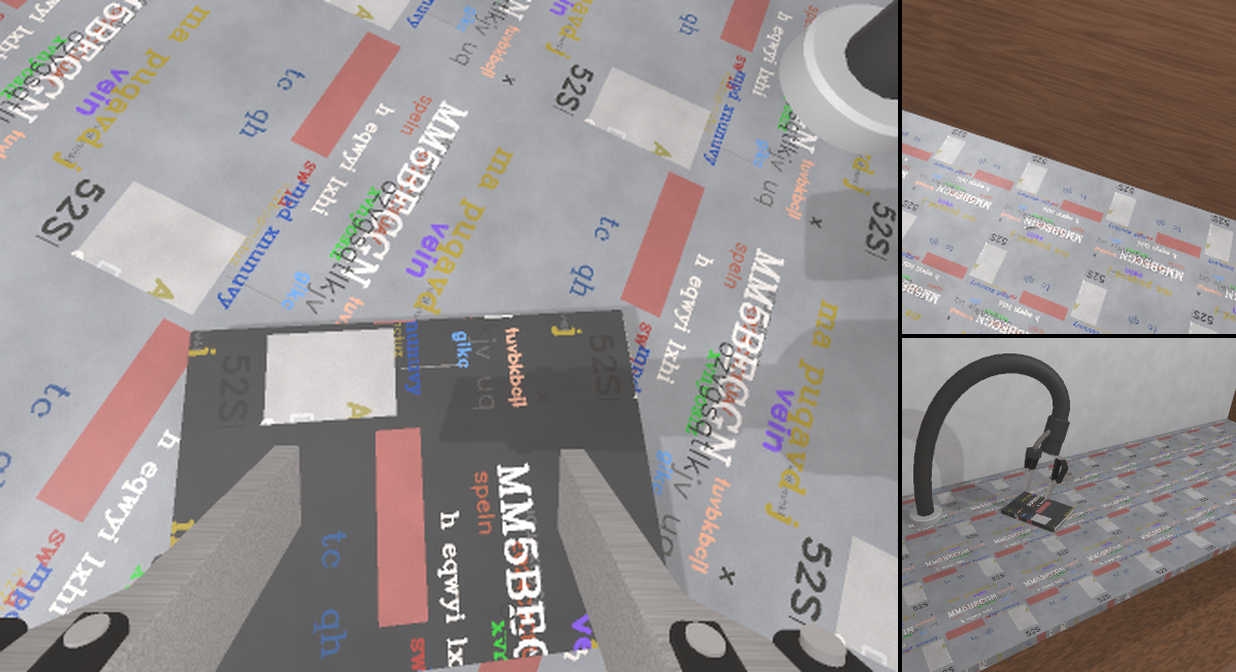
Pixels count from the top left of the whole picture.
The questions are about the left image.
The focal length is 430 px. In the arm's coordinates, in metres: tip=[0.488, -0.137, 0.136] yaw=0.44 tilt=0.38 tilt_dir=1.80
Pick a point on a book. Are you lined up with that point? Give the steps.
Book: at (413, 486)
Going straight down, the gripper lands at: (426, 463)
Offset right in the image ≈ -0.005 m
Offset up in the image ≈ -0.009 m
Image right, in the arm's axes = (cos(yaw), sin(yaw)) = (cos(0.44), sin(0.44)) = (0.905, 0.426)
Image up, in the arm's axes = (-sin(yaw), cos(yaw)) = (-0.426, 0.905)
Move = offset right * image right + offset up * image up = -0.005 * (0.905, 0.426) + (-0.009) * (-0.426, 0.905) = (-0.001, -0.010) m
Goal = tip + move = (0.488, -0.137) + (-0.001, -0.010) = (0.487, -0.147) m
Length of the move = sqrt((-0.001)^2 + (-0.010)^2) = 0.010 m
Lined up (within 0.02 m)? 0.010 < 0.02, so yes
